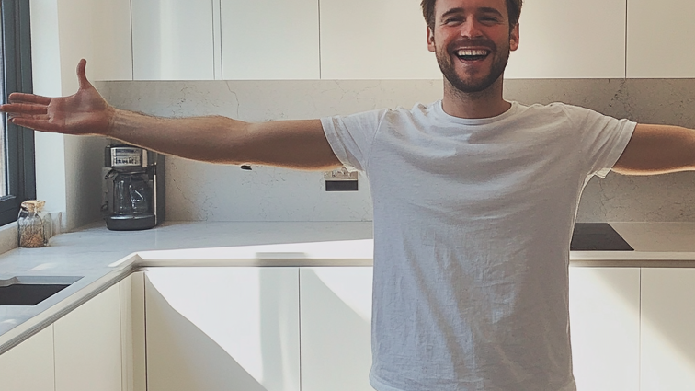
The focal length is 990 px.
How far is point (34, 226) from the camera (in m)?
3.586
